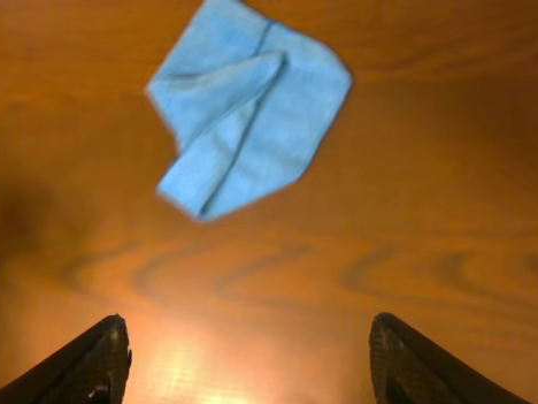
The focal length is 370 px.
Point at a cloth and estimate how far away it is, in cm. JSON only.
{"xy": [248, 86], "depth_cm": 41.7}
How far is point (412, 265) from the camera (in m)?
0.38
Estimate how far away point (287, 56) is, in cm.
42.7
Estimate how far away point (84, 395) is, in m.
0.07
